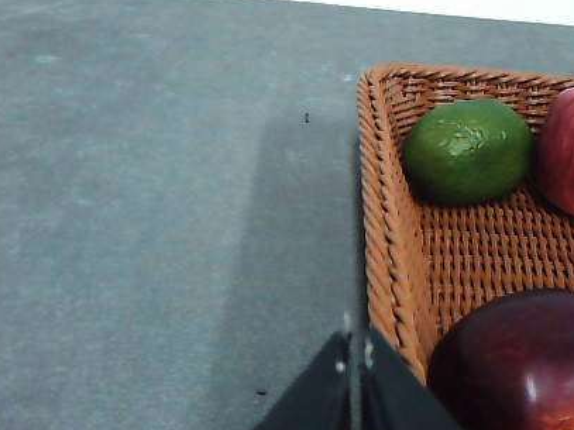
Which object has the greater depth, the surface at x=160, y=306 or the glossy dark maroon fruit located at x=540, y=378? surface at x=160, y=306
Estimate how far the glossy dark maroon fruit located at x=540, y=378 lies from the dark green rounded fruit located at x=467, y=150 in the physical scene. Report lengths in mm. 163
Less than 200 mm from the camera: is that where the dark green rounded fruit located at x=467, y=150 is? no
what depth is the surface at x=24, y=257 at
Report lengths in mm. 330
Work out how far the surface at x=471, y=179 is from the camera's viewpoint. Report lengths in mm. 330
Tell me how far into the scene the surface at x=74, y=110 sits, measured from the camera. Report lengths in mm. 463
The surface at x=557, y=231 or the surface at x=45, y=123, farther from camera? surface at x=45, y=123
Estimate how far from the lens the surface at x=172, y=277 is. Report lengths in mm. 321
